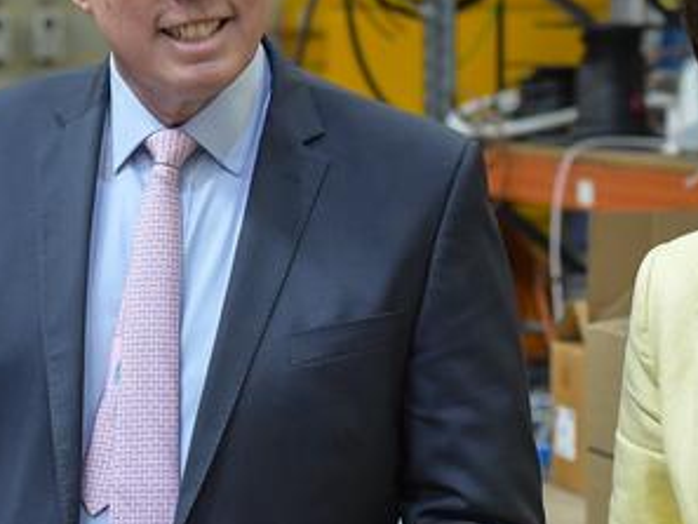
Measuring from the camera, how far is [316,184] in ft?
6.21

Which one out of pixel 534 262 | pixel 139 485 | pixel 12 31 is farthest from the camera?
pixel 12 31

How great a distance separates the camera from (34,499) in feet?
5.98

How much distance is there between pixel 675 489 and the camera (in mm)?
1846

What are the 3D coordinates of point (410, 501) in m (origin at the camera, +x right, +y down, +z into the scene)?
(0.05, 0.20, 1.89)

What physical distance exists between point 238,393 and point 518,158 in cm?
231

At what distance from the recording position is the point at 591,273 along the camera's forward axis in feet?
10.5

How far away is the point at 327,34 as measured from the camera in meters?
5.16

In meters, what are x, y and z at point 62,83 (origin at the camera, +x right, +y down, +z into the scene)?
(-0.26, -0.16, 2.01)

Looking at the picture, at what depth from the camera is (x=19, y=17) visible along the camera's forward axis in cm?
646

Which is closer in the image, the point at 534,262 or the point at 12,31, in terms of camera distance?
the point at 534,262

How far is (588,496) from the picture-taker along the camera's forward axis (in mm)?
3084

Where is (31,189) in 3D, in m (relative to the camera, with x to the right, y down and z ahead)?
(-0.28, -0.06, 1.91)

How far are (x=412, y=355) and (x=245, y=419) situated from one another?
0.15 meters

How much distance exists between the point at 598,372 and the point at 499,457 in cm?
117

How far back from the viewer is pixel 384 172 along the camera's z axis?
1895 millimetres

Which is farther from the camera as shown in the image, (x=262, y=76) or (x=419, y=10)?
(x=419, y=10)

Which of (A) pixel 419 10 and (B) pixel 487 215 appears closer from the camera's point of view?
(B) pixel 487 215

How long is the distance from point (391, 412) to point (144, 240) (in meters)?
0.25

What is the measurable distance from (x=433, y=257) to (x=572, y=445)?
5.93ft

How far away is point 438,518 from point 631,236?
136cm

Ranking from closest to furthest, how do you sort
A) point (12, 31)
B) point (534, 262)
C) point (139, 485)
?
point (139, 485) → point (534, 262) → point (12, 31)

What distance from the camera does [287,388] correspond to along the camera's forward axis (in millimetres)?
1807
